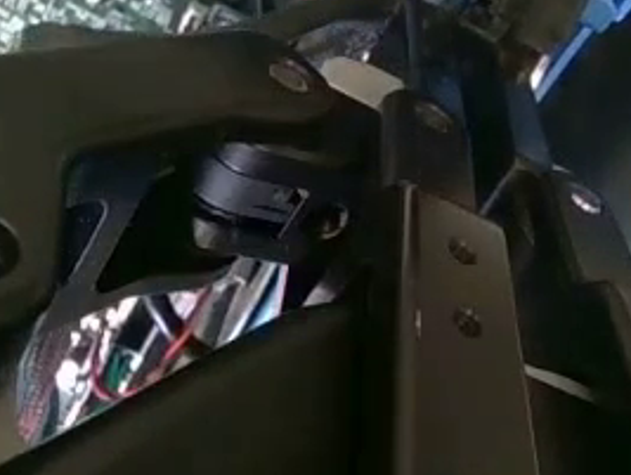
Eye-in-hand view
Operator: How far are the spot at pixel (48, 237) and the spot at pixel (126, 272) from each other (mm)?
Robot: Roughly 27 mm.
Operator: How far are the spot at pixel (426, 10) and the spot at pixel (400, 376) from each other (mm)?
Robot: Roughly 89 mm.
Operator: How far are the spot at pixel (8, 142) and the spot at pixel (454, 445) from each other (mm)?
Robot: Roughly 45 mm.
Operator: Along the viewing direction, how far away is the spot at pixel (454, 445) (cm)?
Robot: Around 7.3 cm.
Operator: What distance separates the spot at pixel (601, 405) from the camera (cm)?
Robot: The camera is 9.2 cm from the spot at pixel (601, 405).
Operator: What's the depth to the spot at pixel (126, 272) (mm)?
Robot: Depth: 105 mm.
